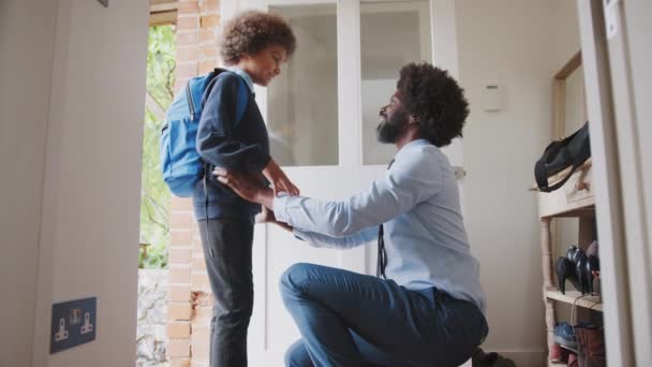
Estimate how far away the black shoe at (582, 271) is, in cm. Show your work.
Opposite edges: (581, 249), (583, 292)
Real size across the line of sight ≈ 16.9 cm
Size in the image = √((583 - 581)² + (292 - 249)²) = 43 px
Focal length ≈ 480 px
Depth = focal length · real size / size in the image = 480 · 16.9 / 43 = 188.7 cm
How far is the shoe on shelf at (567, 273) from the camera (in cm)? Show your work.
Opposite edges: (558, 257), (564, 293)
Real size across the line of sight ≈ 15.2 cm
Size in the image = √((564 - 558)² + (293 - 257)²) = 36 px
Depth = focal length · real size / size in the image = 480 · 15.2 / 36 = 202.7 cm
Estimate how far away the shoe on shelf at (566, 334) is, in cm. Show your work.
Opposite edges: (565, 321), (565, 349)
Real size across the line of sight ≈ 11.5 cm
Size in the image = 349 - 321 = 28 px
Depth = focal length · real size / size in the image = 480 · 11.5 / 28 = 197.1 cm
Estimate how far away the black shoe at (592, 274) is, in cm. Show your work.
Opposite edges: (592, 254), (594, 293)
Real size across the line of sight ≈ 14.9 cm
Size in the image = √((594 - 592)² + (293 - 254)²) = 39 px
Depth = focal length · real size / size in the image = 480 · 14.9 / 39 = 183.4 cm
